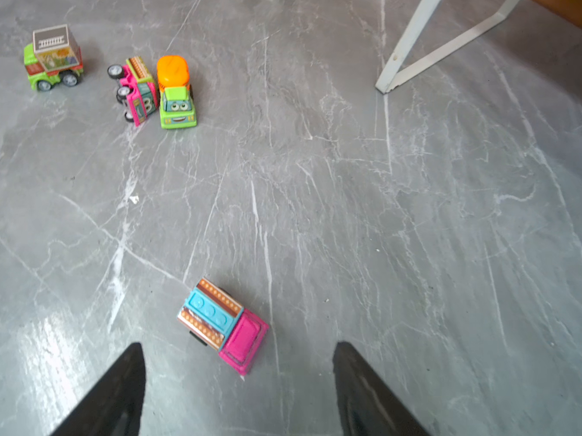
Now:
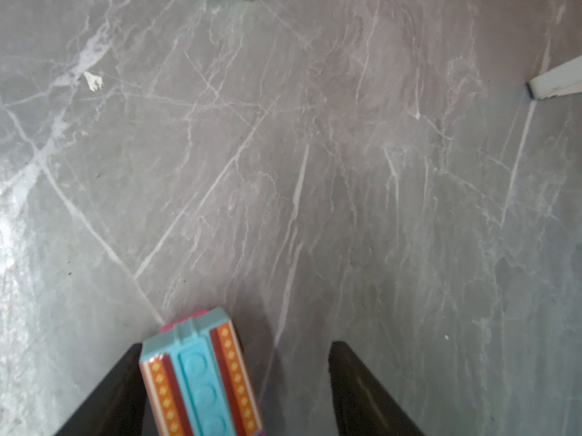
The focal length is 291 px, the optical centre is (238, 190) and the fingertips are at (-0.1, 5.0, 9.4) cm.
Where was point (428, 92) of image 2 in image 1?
[313, 122]
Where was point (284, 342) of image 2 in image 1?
[274, 287]
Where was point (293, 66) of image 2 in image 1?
[229, 146]
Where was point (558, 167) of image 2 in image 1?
[419, 123]
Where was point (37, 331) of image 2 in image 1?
[145, 324]
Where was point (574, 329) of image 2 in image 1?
[473, 213]
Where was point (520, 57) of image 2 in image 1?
[366, 75]
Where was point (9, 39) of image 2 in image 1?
[92, 197]
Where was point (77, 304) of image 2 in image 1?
[159, 305]
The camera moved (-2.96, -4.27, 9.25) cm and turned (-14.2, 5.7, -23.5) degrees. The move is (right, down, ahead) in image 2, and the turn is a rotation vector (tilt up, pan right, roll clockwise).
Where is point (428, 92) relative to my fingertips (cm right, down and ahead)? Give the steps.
Match in image 1: (313, 122)
Lens distortion: small
With the camera's turn undone = (313, 122) rotated by (14.2, -5.7, 23.5) degrees = (325, 78)
Shift in x = 325 − 428 = -103 px
Pixels from centre = 325 − 238 = 87 px
Depth = (focal length × move right − pixels from centre × move ahead) ÷ shift = (291 × (-2.96) − 87 × 9.25) ÷ (-103) = (-861.36 − 804.75) ÷ (-103) = -1666.11 ÷ (-103) = 16.2 cm
Right of the camera ≈ 10.6 cm
Down from the camera ≈ -5.1 cm
From the fingertips = (right, down, depth) − fingertips = (10.6, -5.1, 16.2) − (-0.1, 5.0, 9.4) = (10.7, -10.1, 6.8) cm
Would the fingertips close on that exact spot? no
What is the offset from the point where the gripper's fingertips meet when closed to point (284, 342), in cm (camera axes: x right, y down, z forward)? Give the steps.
Match in image 1: (274, 287)
Lens distortion: small
With the camera's turn undone = (274, 287) rotated by (14.2, -5.7, 23.5) degrees = (219, 213)
Shift in y = 213 − 342 = -129 px
Pixels from centre = 213 − 190 = 23 px
Depth = (focal length × move down − pixels from centre × move ahead) ÷ shift = (291 × (-4.27) − 23 × 9.25) ÷ (-129) = (-1242.57 − 212.75) ÷ (-129) = -1455.32 ÷ (-129) = 11.3 cm
Right of the camera ≈ 1.8 cm
Down from the camera ≈ 5.5 cm
From the fingertips = (right, down, depth) − fingertips = (1.8, 5.5, 11.3) − (-0.1, 5.0, 9.4) = (1.9, 0.5, 1.9) cm
Would the fingertips close on that exact spot? maybe
